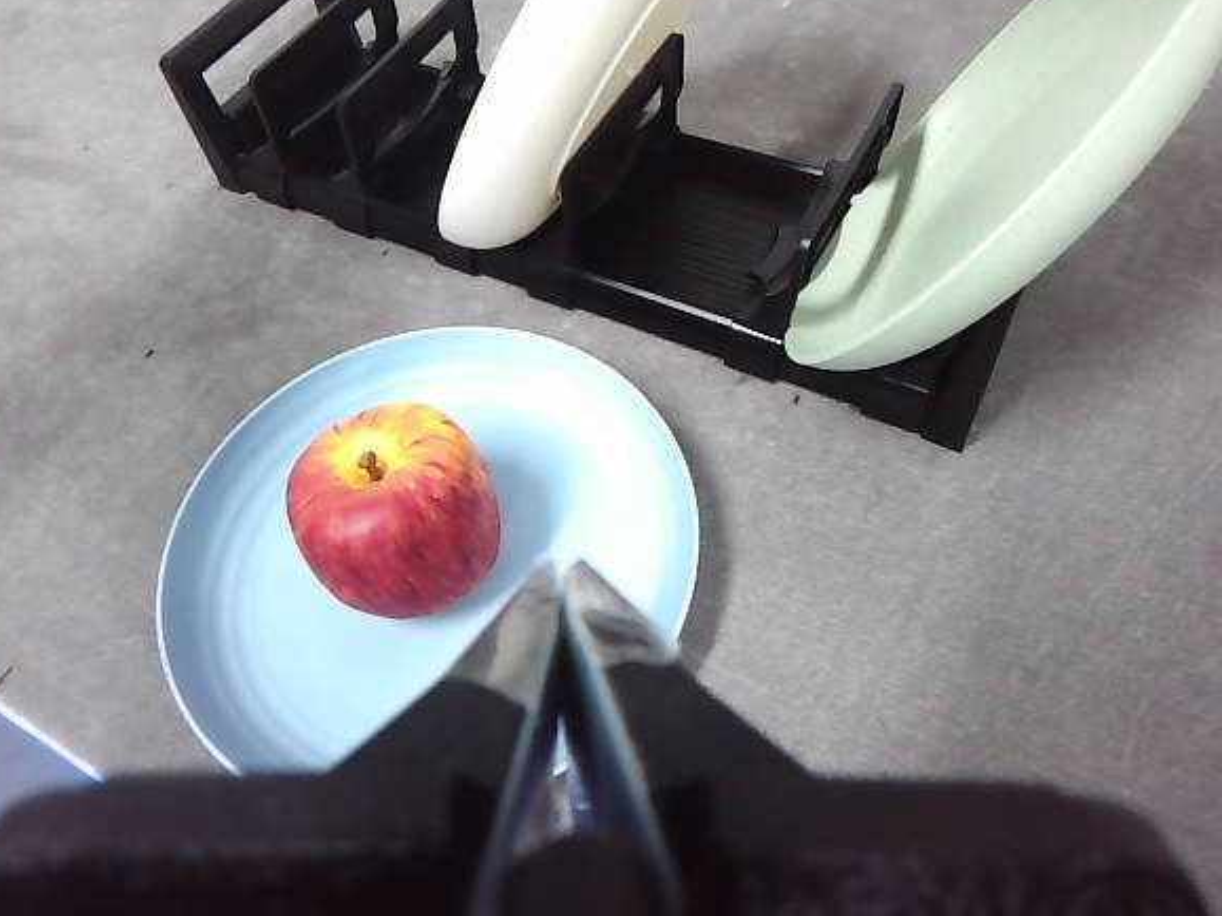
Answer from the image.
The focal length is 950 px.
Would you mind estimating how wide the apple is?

2.6 inches

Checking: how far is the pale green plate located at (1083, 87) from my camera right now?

13.2 inches

